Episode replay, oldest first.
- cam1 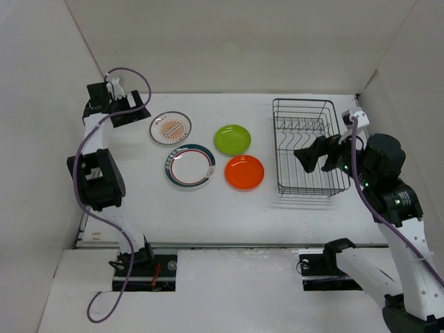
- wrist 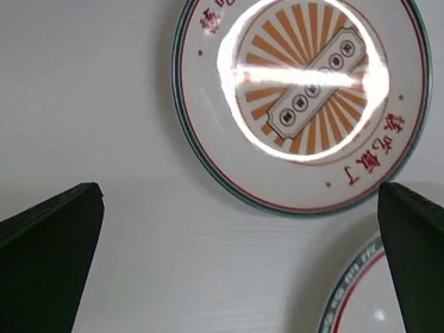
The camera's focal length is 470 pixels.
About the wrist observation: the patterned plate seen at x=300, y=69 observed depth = 0.295 meters
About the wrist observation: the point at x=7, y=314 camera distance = 0.101 meters
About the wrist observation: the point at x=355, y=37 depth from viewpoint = 0.305 meters
